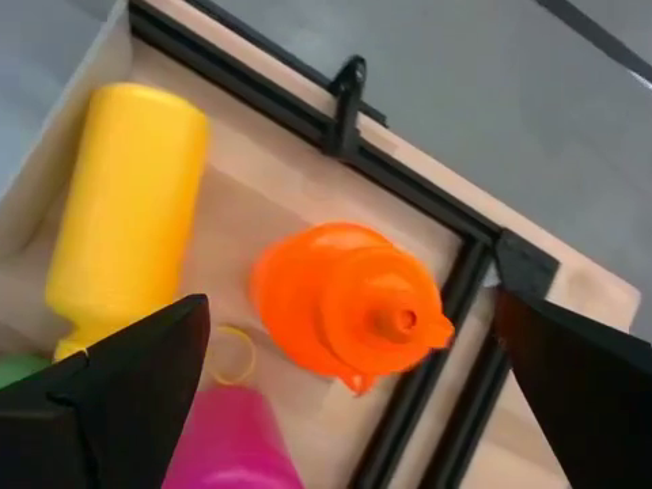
Can you tell me the distance from the gripper's fingers to the black frame rail? A rough figure will do. Tell me briefly.
Answer:
0.27 meters, roughly.
fingertips to the yellow bottle at (129, 208), forward component along the tool axis only? A rough figure will do. Tell me briefly.
Answer:
About 0.14 meters, forward only.
Give the horizontal offset in the image from the fingertips to the yellow bottle at (129, 208). A rough figure will do. Tell me briefly.
Answer:
Maybe 0.12 meters to the left.
Depth to the orange bottle at (344, 291), please. A rough figure will do. Tell me briefly.
Answer:
Depth: 0.15 meters.
